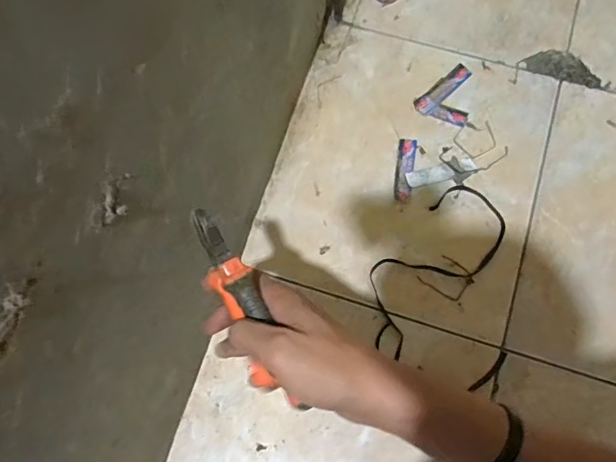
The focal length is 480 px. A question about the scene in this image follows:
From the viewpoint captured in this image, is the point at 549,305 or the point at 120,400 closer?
the point at 120,400

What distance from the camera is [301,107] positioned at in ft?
2.272

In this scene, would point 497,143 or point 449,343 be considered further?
point 497,143

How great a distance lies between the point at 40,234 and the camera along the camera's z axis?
248 millimetres

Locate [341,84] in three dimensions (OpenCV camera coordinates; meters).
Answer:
(0.049, -0.209, 0.699)

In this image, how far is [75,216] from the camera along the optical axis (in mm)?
272

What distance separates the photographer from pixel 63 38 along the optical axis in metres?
0.226

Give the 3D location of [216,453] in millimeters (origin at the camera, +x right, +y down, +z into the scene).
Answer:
(-105, 258, 538)

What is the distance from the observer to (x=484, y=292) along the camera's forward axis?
585 mm

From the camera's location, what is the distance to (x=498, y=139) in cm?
65.4

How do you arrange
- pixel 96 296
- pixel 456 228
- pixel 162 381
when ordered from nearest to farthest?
pixel 96 296 → pixel 162 381 → pixel 456 228

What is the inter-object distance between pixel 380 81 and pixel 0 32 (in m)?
0.569

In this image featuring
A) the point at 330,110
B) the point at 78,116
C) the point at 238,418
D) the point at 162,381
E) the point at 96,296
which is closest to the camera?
the point at 78,116

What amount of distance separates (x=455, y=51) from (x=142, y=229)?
1.814 ft

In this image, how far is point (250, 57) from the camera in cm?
45.5

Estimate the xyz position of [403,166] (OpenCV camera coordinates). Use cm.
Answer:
(13.1, -8.6, 64.9)

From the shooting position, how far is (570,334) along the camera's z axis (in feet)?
1.875

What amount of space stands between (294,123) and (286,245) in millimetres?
179

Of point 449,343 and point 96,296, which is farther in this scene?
point 449,343

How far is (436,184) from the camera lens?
638 mm

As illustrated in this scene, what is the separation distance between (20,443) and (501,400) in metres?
0.484

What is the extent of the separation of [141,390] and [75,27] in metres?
0.327

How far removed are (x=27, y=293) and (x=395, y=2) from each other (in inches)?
26.72
